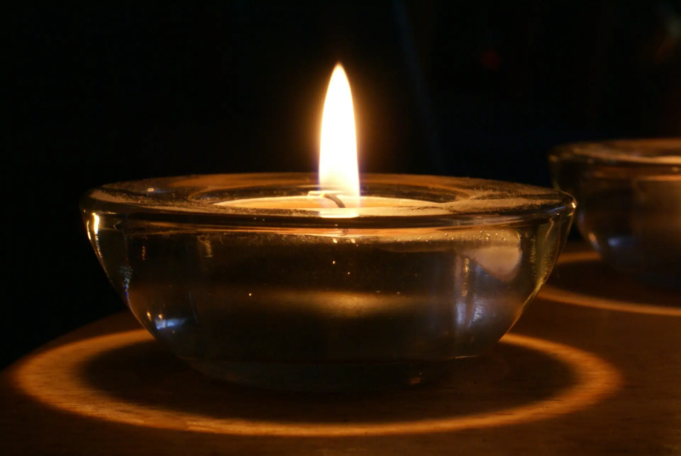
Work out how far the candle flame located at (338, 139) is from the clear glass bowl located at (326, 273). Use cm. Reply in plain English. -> The vector from the candle flame located at (338, 139) to the clear glass bowl located at (326, 273) has a length of 6.0 cm.
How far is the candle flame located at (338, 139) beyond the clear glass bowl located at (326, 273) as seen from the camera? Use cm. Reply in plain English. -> Compared with the clear glass bowl located at (326, 273), the candle flame located at (338, 139) is farther from the lens by 5.4 cm.
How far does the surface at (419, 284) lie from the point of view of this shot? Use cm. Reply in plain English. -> In this image, the depth of the surface at (419, 284) is roughly 22.2 cm.
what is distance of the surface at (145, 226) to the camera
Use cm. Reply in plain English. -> The z-distance from the camera to the surface at (145, 226) is 22.5 cm.
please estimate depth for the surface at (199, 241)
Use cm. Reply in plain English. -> The distance from the camera to the surface at (199, 241) comes out to 22.2 cm.
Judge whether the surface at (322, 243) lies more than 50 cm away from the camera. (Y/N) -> N.
